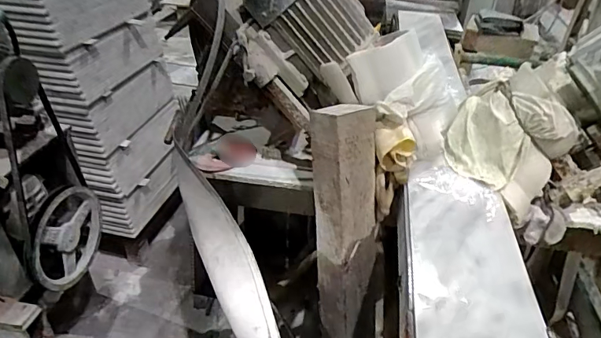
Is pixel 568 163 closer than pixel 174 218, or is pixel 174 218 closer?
pixel 568 163

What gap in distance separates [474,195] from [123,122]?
2.992ft

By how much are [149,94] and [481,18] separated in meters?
1.26

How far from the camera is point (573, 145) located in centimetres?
74.1

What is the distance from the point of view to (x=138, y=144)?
1280 mm

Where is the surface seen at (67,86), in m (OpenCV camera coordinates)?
(-0.547, -0.193, 1.044)

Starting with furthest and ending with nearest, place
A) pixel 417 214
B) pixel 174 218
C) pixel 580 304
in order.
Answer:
pixel 174 218, pixel 580 304, pixel 417 214

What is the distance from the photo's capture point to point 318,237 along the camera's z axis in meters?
0.82

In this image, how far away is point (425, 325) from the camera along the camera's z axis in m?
0.52

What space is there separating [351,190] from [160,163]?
0.82 meters

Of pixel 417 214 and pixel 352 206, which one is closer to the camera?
pixel 417 214

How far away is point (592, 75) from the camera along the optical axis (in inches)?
28.31

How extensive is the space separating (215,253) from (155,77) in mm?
786

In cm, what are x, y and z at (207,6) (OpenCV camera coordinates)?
(-14.9, -26.0, 71.3)

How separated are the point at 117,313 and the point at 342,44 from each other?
104.5cm

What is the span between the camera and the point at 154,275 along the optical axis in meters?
1.44

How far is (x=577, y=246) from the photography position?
944 mm

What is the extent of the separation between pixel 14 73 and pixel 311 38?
0.46 meters

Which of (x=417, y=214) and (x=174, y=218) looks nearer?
(x=417, y=214)

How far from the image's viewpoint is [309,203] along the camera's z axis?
2.979ft

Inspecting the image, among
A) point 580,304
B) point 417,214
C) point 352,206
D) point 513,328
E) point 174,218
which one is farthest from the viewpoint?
point 174,218

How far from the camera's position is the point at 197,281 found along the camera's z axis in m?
1.42

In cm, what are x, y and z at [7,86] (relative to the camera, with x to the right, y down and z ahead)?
(-43.3, -12.1, 65.8)
